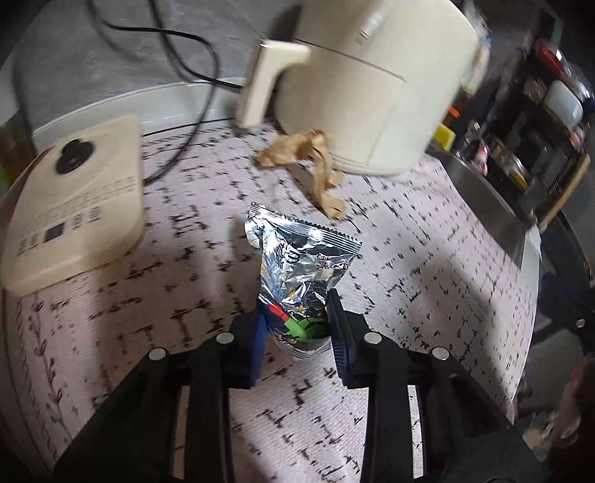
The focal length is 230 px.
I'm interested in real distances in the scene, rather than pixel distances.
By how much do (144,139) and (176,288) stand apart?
22.2 centimetres

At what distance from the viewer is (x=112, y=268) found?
0.430 feet

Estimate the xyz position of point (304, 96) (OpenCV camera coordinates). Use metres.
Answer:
(0.008, -0.162, 0.224)

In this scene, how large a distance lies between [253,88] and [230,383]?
258mm

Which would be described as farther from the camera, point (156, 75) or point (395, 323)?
point (156, 75)

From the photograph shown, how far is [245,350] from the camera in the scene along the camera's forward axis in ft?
0.253

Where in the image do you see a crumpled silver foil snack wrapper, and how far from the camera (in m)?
(301, 260), 0.123 m

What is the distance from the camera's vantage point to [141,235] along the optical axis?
6.11 inches

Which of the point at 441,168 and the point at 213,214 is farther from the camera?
the point at 441,168

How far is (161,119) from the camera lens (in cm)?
26.4

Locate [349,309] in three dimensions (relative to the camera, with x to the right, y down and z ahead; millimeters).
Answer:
(40, 53, 163)

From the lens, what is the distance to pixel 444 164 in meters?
0.535

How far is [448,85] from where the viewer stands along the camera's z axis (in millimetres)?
175

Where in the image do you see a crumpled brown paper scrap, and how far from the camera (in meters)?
(321,168), 0.196 meters

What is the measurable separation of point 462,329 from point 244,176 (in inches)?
10.85

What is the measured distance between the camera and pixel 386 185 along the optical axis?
0.916 feet

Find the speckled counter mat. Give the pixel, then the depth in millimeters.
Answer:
[409,260], 211 millimeters

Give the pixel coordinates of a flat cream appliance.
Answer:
(74, 201)

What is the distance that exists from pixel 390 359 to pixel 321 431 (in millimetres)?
89

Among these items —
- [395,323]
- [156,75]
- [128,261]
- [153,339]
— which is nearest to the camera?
[153,339]

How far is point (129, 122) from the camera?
0.204 metres
